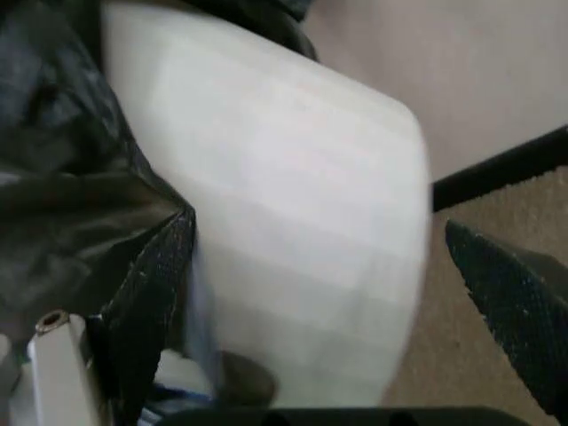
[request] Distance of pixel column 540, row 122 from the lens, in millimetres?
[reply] About 408 millimetres.
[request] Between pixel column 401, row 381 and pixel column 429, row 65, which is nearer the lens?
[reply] Pixel column 429, row 65.
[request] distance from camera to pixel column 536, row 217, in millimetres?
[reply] About 424 millimetres.
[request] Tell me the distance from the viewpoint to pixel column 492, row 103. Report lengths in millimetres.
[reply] About 411 millimetres.
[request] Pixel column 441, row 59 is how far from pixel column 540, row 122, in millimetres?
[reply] About 164 millimetres.
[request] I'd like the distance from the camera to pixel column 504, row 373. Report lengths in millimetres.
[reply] About 371 millimetres.
